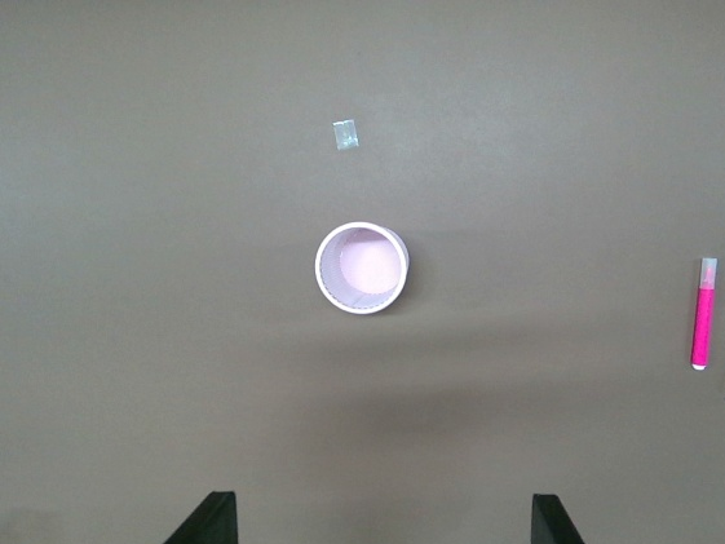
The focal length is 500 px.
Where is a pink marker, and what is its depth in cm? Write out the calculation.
Position in the image: (711, 264)
Opposite edges: (698, 368), (709, 259)
Apparent span = sqrt((709 - 698)**2 + (368 - 259)**2) = 110 px
Real span ~ 12.8 cm
Distance = focal length * real span / apparent span = 500 * 12.8 / 110 = 58.2 cm
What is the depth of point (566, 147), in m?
0.554
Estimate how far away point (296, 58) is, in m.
0.548
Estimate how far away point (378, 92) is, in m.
0.552
